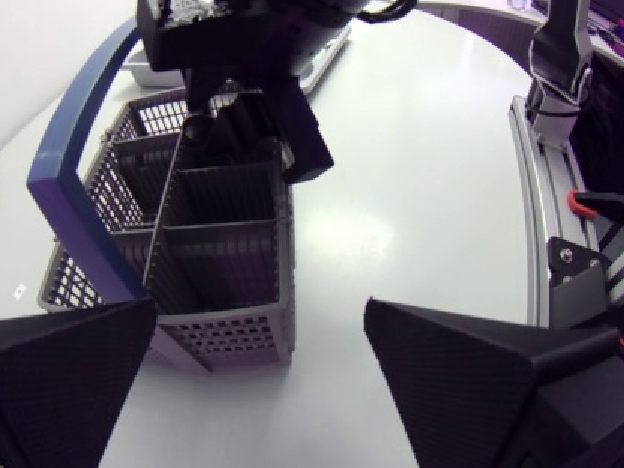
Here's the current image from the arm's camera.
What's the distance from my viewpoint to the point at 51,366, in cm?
About 4.8 centimeters.
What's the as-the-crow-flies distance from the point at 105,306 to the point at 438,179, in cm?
It comes to 36.0 centimeters.
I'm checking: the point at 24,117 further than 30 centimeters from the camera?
yep
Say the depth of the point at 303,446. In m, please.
Roughly 0.213 meters from the viewpoint.
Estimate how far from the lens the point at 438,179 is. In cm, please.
Looks like 36.6 centimeters.
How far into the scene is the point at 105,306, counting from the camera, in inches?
3.1 inches from the camera.
